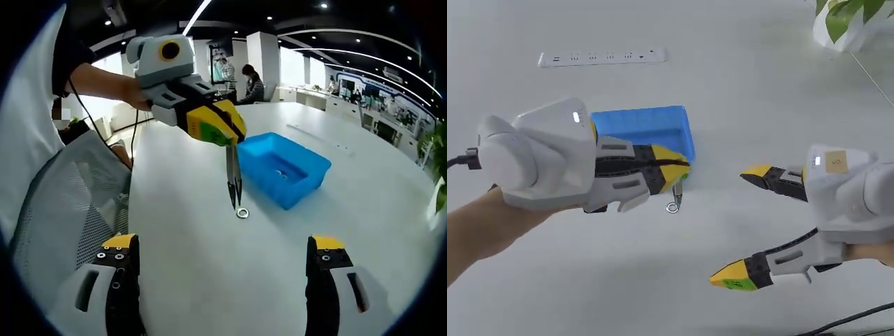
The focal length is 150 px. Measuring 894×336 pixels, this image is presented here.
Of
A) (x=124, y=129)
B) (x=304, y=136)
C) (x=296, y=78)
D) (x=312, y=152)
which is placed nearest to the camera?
(x=312, y=152)

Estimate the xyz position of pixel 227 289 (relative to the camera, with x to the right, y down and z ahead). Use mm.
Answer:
(3, 125, 121)

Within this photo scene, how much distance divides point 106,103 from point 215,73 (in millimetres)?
3475

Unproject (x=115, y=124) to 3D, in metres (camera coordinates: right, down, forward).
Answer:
(-3.229, -1.370, 3.331)

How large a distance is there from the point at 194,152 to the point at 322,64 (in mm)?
7025

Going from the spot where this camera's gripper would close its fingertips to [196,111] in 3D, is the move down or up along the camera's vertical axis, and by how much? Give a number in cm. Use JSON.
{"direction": "up", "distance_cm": 11.4}

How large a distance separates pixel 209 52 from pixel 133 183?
208.2cm

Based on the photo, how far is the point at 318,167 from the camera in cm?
23.9

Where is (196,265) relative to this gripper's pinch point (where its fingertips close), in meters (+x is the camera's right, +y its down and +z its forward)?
(-0.037, 0.048, 0.021)

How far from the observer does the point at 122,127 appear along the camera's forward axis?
345.7cm

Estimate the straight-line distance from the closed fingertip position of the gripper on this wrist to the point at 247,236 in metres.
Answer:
0.062

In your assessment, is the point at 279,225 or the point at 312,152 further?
the point at 312,152

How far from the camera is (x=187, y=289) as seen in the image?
0.119m

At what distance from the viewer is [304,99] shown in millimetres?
2573

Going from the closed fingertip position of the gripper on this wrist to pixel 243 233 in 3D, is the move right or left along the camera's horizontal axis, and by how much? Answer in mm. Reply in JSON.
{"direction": "right", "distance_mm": 21}

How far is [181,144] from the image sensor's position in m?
0.430

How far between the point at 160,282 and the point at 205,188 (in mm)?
176

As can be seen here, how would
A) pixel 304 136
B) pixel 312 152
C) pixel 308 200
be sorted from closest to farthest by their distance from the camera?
pixel 308 200
pixel 312 152
pixel 304 136

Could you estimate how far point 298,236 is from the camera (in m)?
0.167

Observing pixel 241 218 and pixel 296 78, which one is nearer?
pixel 241 218

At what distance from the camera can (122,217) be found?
22.5 centimetres

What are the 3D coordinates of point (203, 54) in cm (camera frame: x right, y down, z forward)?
(-60.4, -322.2, 309.9)

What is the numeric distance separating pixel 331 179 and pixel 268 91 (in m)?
2.366

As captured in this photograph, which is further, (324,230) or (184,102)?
(324,230)

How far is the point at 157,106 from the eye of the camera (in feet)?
0.421

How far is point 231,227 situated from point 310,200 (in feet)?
0.459

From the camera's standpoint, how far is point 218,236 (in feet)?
0.591
